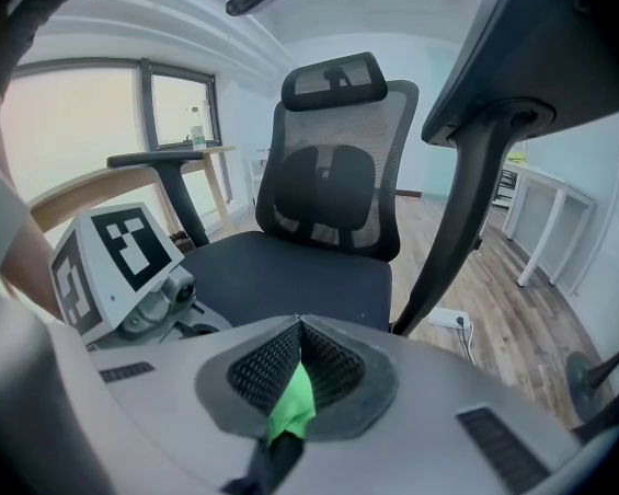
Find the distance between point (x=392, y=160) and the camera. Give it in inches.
~14.0 in.

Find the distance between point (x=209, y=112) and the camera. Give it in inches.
~55.3 in.

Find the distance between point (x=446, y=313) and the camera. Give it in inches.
~25.5 in.

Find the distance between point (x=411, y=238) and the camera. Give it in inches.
~50.3 in.

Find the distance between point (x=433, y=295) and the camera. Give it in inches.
~5.9 in.

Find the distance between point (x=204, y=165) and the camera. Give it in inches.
~24.4 in.

